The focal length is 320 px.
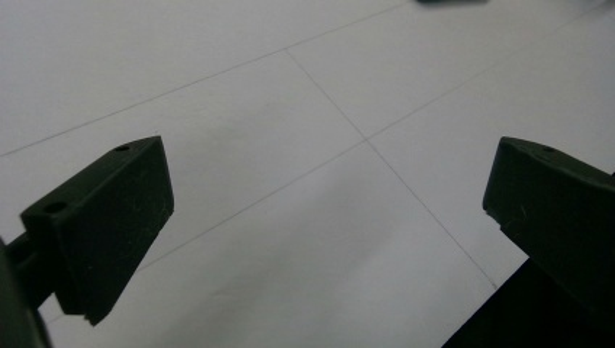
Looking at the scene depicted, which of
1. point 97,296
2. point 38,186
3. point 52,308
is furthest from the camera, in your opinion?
point 38,186

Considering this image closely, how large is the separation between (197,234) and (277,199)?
4.4 cm

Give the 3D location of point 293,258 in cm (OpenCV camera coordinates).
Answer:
(-0.7, 4.2, 15.6)

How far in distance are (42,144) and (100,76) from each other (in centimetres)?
5.4

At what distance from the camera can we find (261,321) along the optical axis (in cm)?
14.1

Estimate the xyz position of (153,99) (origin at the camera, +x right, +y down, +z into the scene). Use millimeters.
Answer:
(-94, -46, 191)

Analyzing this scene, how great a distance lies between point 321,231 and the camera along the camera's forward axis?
0.17 m

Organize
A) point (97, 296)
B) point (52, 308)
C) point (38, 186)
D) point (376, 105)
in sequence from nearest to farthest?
1. point (97, 296)
2. point (52, 308)
3. point (38, 186)
4. point (376, 105)

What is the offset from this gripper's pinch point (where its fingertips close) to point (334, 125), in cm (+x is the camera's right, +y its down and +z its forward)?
(1.2, -2.6, 9.2)

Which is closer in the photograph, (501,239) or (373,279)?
(373,279)

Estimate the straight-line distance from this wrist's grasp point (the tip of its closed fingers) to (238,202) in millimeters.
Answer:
74

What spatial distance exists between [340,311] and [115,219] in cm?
11.2

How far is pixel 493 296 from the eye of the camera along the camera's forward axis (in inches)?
6.31

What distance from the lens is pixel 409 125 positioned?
0.21m

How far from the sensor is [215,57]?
0.21 meters

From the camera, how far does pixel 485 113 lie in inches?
8.74

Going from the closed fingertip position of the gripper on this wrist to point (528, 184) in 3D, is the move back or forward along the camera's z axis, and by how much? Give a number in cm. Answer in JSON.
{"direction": "back", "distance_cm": 3.3}

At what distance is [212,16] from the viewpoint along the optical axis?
0.23 metres

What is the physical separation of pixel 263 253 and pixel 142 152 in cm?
9.2

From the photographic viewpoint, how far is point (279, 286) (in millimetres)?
149

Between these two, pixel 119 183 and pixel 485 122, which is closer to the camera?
pixel 119 183

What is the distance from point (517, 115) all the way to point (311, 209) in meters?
0.17

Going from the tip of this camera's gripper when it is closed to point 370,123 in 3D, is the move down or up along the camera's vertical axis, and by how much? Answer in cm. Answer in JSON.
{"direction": "up", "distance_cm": 2.8}

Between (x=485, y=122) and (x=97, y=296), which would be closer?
(x=97, y=296)

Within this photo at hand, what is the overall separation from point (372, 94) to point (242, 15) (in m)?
0.12

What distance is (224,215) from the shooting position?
162 millimetres

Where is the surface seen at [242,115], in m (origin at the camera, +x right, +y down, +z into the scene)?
(-0.040, -0.036, 0.194)
